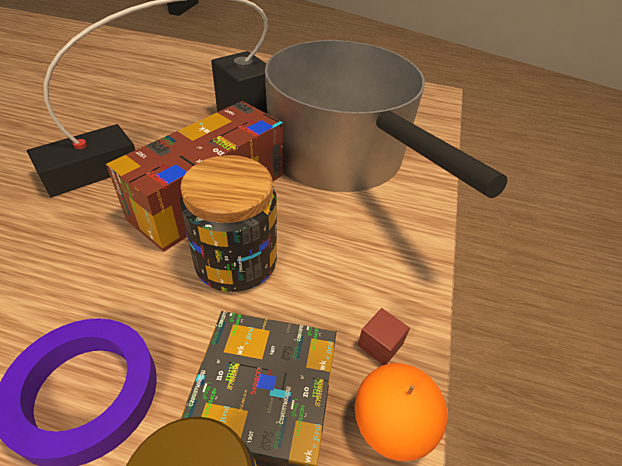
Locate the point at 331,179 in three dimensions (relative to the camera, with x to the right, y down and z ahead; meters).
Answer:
(0.026, -0.068, 0.520)

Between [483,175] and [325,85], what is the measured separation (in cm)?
36.0

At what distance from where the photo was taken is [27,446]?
29.0cm

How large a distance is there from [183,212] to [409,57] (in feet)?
7.781

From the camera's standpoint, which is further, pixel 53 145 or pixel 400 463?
pixel 53 145

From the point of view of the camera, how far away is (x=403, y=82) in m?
0.572

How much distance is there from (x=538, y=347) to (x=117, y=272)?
110.5cm

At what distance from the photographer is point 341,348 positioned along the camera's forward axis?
382 mm

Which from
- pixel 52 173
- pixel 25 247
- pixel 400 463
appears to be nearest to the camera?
pixel 400 463

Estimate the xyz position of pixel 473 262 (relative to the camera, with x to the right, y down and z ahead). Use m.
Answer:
(0.520, 0.093, 1.325)

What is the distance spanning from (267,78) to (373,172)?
173mm

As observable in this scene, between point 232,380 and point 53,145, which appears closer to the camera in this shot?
point 232,380

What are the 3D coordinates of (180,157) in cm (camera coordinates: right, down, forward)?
(-13.7, -7.9, 43.5)

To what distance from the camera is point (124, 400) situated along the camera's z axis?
31.5cm

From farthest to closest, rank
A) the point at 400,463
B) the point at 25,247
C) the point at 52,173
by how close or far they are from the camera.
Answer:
the point at 52,173, the point at 25,247, the point at 400,463

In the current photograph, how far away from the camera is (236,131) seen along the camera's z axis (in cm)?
47.4

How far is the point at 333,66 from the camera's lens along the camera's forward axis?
612 mm

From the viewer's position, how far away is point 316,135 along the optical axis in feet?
1.573

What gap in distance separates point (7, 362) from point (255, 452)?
0.232m

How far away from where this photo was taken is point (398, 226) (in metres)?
0.498

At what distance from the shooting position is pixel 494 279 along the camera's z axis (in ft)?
4.201

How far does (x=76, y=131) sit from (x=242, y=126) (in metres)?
0.284
